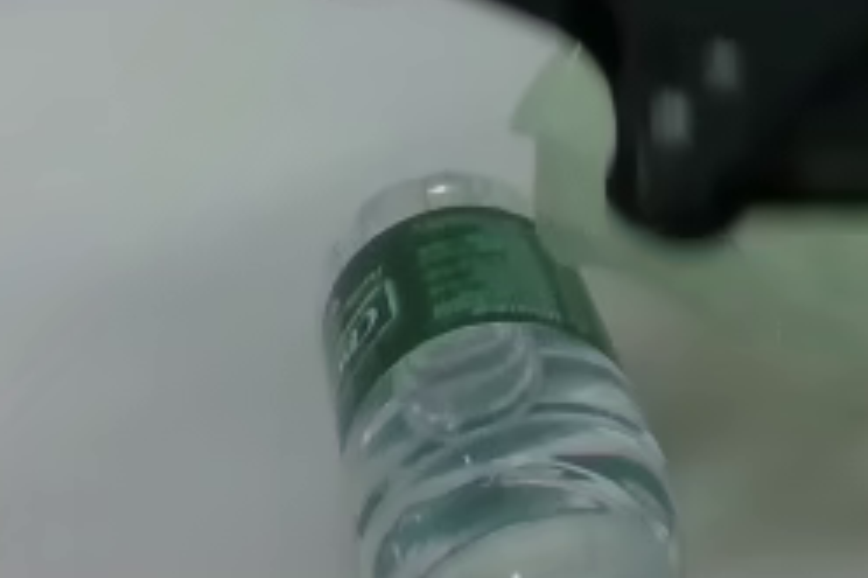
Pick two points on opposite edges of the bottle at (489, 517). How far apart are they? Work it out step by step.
Actual size ≈ 5.7 cm
Opposite edges: (358, 538), (666, 490)
Apparent size = √((666 - 358)² + (538 - 490)²) = 312 px
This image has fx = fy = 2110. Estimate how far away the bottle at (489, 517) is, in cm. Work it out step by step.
Distance = focal length · actual size / apparent size = 2110 · 5.7 / 312 = 38.5 cm
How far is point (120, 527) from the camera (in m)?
0.489
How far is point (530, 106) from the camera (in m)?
0.502
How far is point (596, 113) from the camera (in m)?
0.507
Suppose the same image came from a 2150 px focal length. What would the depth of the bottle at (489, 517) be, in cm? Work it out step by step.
Distance = focal length · actual size / apparent size = 2150 · 5.7 / 312 = 39.3 cm
